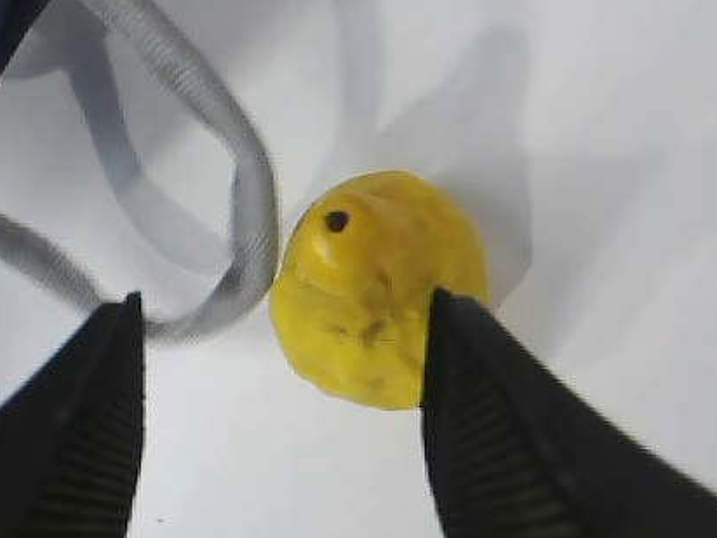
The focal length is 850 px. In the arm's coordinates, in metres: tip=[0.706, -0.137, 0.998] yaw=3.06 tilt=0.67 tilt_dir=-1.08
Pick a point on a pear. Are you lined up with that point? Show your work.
Pear: at (380, 286)
Spot straight below the gripper: (487, 309)
Error right in the picture ≈ -0.019 m
Error up in the picture ≈ 0.008 m
Picture right, in the arm's axes = (cos(yaw), sin(yaw)) = (cos(3.06), sin(3.06)) = (-0.997, 0.082)
Picture up, in the arm's axes = (-sin(yaw), cos(yaw)) = (-0.082, -0.997)
Move = error right × picture right + error up × picture up = -0.019 × (-0.997, 0.082) + 0.008 × (-0.082, -0.997) = (0.018, -0.010) m
Target = tip + move = (0.706, -0.137) + (0.018, -0.010) = (0.724, -0.147) m
Distance to move = √(0.018² + (-0.010)²) = 0.021 m
Lined up (within 0.02 m)? 0.021 ≥ 0.02, so no
